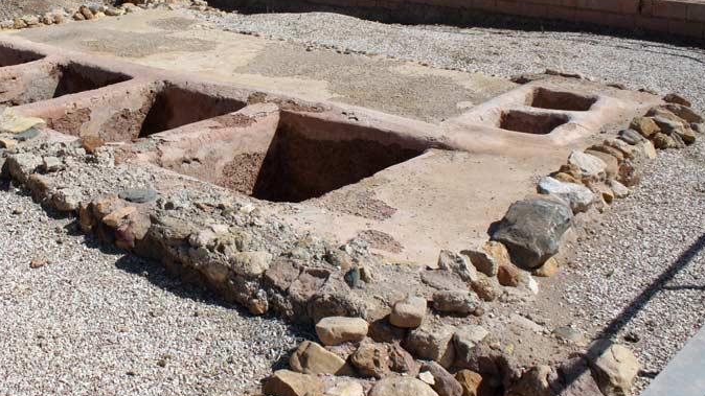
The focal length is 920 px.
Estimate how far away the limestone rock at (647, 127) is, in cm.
761.7
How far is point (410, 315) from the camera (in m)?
4.426
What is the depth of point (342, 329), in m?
4.402
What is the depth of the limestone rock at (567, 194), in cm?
597.3
